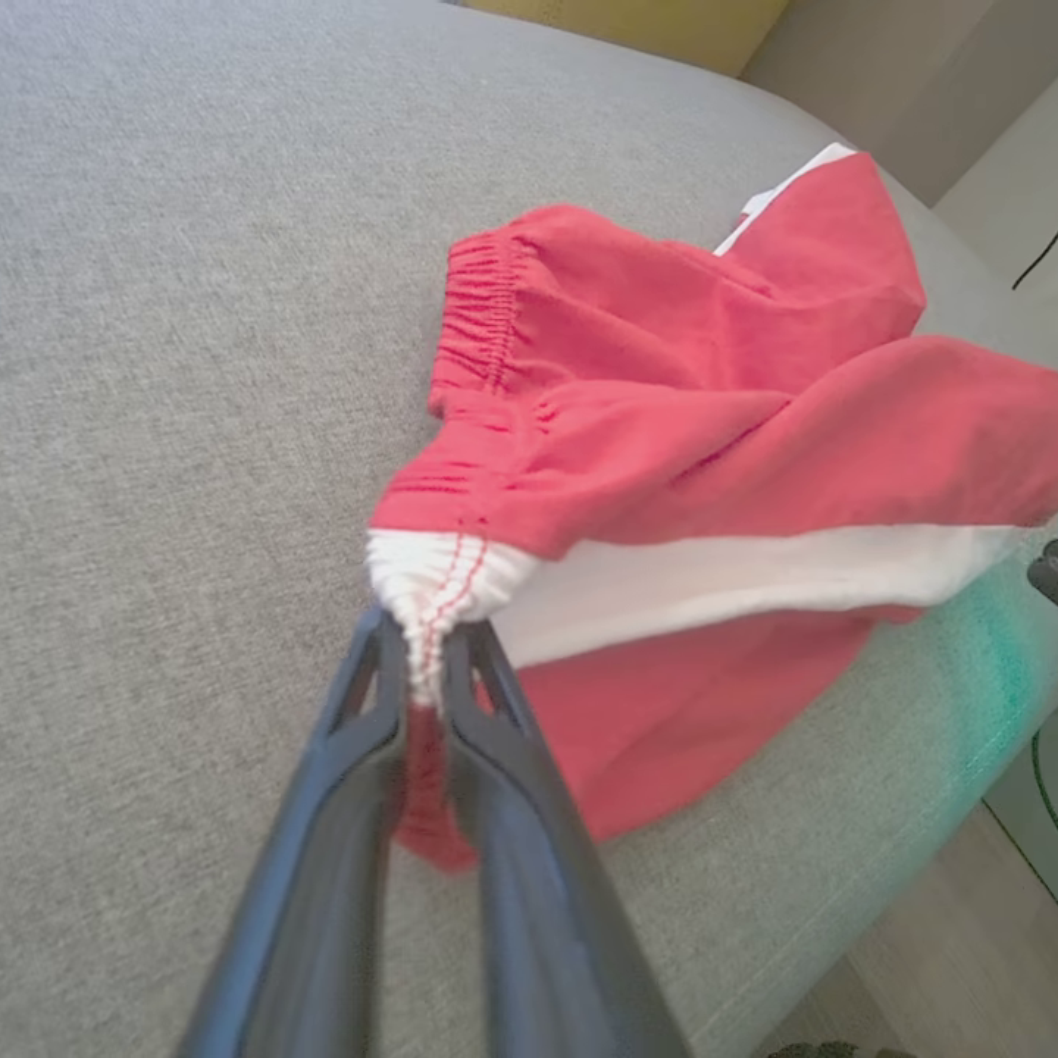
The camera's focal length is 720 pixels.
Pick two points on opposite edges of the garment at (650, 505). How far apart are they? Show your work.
Physical span ≈ 15.5 cm
Edges: (449, 252), (807, 702)
Span in the image = √((807 - 449)² + (702 - 252)²) = 575 px
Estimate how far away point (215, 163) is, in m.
0.22
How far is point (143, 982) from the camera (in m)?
0.12
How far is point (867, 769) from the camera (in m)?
0.23
